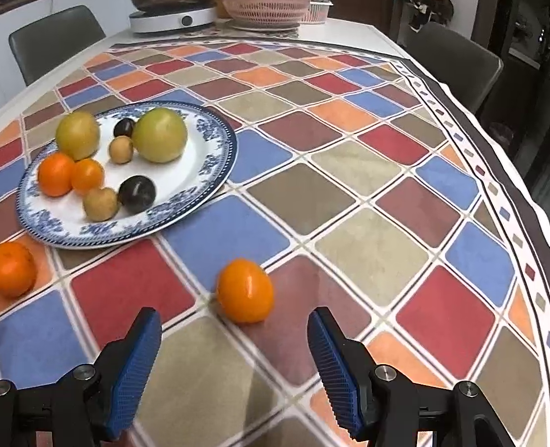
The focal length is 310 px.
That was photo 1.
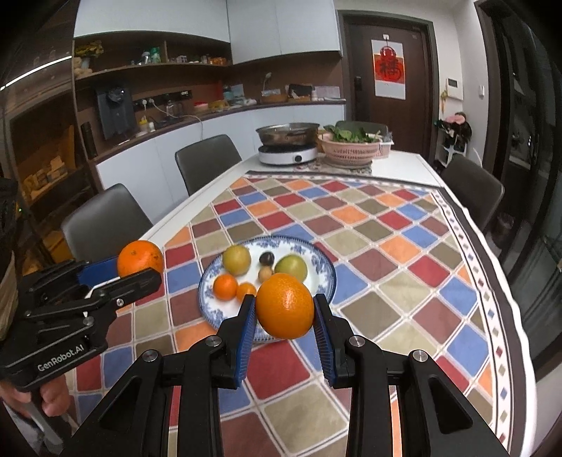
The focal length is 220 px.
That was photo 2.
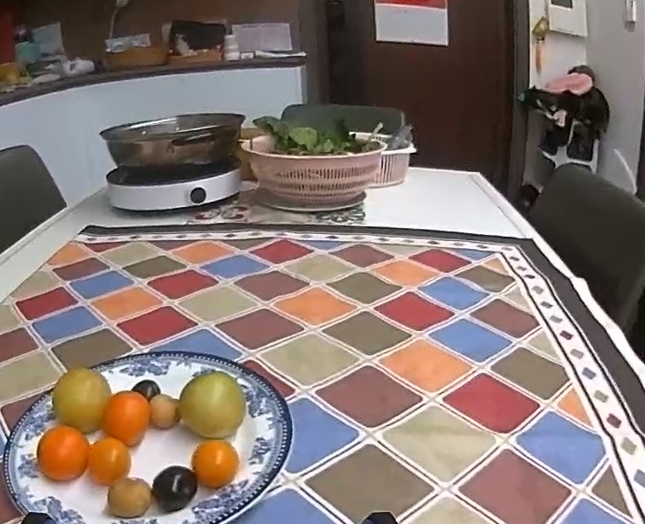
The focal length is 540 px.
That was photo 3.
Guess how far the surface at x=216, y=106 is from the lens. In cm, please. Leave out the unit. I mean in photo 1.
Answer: 34.6
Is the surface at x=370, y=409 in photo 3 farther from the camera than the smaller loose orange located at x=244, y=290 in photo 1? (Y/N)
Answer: Y
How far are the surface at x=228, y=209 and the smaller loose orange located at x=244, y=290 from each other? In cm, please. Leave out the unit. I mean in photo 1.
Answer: 9.0
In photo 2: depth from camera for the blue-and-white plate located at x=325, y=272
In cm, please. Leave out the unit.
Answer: 33.2
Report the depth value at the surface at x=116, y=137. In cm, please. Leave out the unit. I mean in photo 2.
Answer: 96.6
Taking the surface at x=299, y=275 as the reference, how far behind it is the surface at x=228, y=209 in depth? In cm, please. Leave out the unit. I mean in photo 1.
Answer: 3.5
